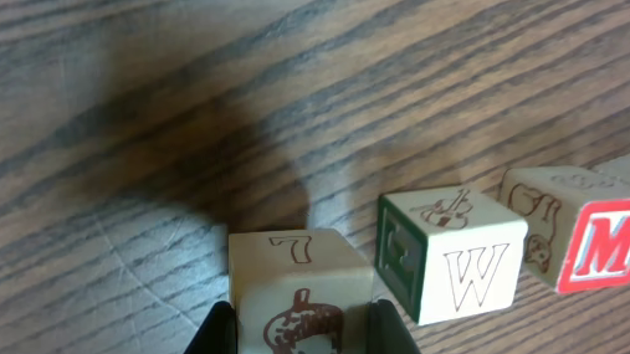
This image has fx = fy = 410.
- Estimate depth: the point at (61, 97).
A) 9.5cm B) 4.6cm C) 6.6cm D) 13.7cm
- A
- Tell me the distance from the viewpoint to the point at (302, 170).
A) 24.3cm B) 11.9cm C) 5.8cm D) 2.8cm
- B
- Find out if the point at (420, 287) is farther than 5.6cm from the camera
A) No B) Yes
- B
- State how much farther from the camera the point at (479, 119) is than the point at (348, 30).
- 2.1cm
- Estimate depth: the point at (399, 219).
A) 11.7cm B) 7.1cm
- A
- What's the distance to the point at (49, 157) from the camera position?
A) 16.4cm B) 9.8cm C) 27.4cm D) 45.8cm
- B
